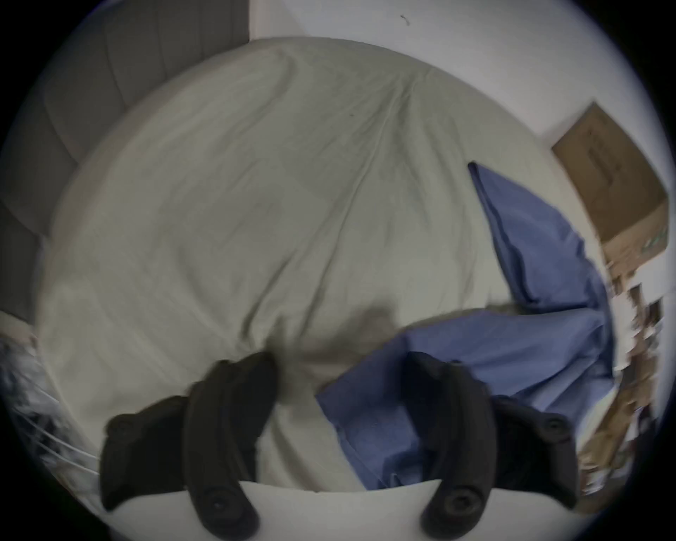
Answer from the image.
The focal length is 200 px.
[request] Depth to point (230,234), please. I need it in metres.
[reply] around 0.110 meters
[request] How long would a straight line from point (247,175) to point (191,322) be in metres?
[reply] around 0.104 meters
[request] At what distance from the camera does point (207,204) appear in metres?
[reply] around 0.113 meters
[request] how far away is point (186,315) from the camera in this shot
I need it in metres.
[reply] around 0.092 meters
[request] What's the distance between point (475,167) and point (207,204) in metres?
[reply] around 0.262 meters
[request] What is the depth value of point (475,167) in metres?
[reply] around 0.172 meters
